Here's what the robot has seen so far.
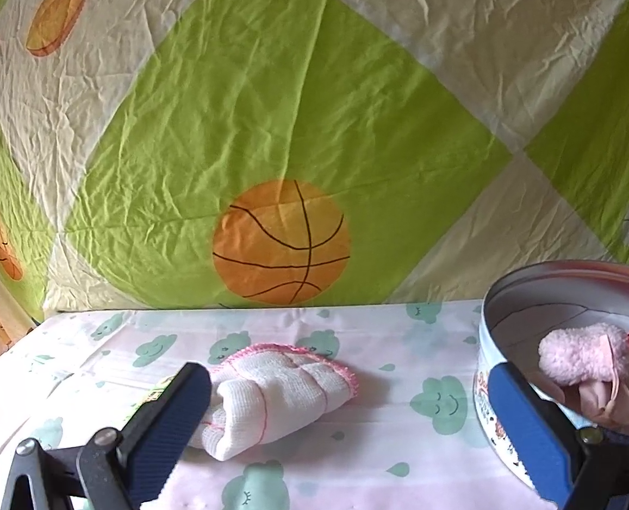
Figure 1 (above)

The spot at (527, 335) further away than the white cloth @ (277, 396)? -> Yes
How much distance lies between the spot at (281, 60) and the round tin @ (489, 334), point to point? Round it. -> 28 centimeters
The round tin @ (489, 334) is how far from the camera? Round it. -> 18 centimeters
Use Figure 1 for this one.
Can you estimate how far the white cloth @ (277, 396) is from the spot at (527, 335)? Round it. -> 23 centimeters
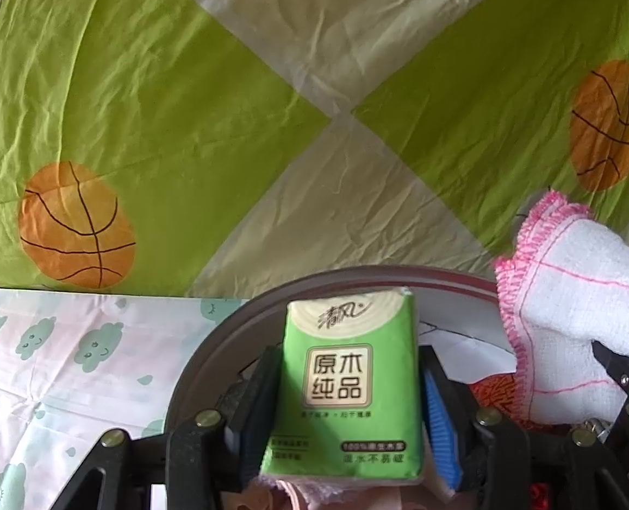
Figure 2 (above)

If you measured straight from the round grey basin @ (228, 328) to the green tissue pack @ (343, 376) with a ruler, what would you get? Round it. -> 11 centimeters
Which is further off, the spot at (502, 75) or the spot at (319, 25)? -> The spot at (502, 75)
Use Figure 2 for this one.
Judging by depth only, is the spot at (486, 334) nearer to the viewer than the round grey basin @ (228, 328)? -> No
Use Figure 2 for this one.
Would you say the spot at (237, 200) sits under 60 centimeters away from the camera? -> Yes
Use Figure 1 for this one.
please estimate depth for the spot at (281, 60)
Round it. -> 27 centimeters
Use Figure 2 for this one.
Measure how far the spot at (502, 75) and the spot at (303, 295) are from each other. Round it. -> 25 centimeters
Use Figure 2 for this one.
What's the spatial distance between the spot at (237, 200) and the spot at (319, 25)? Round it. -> 15 centimeters
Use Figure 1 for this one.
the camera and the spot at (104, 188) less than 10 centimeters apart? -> No
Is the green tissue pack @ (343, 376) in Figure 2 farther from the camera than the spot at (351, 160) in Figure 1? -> No
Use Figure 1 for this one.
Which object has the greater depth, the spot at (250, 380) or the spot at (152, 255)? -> The spot at (152, 255)
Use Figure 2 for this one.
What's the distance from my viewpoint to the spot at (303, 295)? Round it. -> 23 centimeters
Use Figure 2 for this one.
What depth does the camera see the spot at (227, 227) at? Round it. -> 28 centimeters
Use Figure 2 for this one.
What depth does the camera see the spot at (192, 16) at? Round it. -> 18 centimeters
